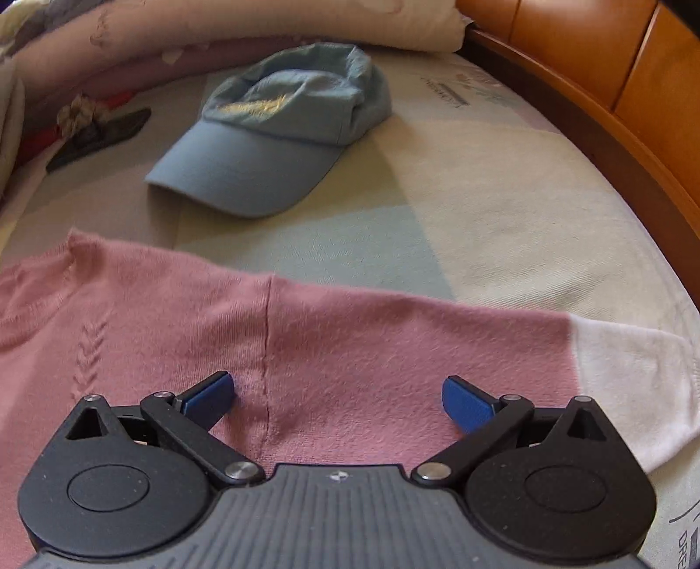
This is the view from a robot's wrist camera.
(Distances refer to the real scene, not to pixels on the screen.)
The spot at pixel (183, 123) from the spot at pixel (124, 376), distance?
11.6 in
If I drew a straight line from the spot at pixel (453, 340) to the spot at pixel (365, 440), how long would it be?
2.9 in
How long would a straight line from the spot at pixel (359, 458) to the spot at pixel (145, 136) be?
15.0 in
Find the distance between the spot at pixel (183, 123) and the camera.
11.9 in
The spot at pixel (359, 458) vs the spot at pixel (145, 136): is the first one nearer the camera? Reply YES or NO.
YES
